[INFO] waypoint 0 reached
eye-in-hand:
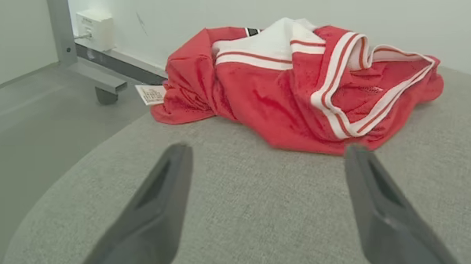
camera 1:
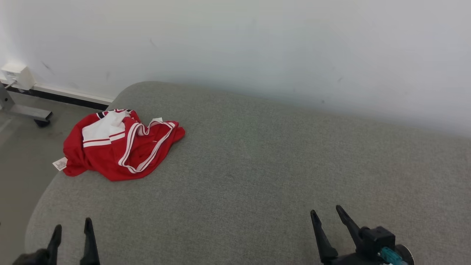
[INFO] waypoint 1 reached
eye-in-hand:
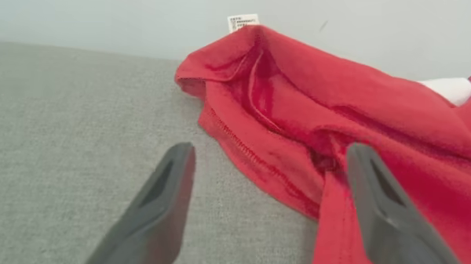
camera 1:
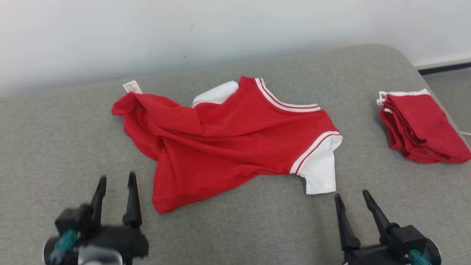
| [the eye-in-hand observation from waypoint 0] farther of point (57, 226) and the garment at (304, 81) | garment at (304, 81) |
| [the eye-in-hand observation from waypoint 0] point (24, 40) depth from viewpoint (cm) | 86.8 |
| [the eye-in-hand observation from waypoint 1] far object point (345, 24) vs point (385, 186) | point (345, 24) |
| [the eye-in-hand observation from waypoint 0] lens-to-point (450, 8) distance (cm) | 62.9 |
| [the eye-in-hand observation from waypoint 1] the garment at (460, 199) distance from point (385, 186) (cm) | 16.1 |
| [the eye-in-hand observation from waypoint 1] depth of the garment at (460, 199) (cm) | 21.5 |
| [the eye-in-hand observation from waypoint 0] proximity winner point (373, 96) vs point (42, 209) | point (42, 209) |
